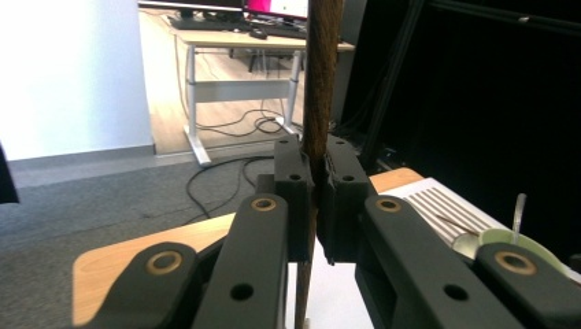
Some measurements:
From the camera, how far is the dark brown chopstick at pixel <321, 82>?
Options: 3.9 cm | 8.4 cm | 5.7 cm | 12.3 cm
8.4 cm
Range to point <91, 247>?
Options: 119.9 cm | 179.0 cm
119.9 cm
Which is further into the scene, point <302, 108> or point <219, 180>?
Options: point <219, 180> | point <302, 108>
point <302, 108>
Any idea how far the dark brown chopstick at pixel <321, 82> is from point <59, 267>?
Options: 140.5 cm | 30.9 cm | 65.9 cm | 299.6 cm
140.5 cm
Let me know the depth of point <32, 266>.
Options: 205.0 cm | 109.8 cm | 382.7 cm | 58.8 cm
109.8 cm
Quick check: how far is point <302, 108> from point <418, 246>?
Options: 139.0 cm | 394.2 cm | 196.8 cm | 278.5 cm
278.5 cm
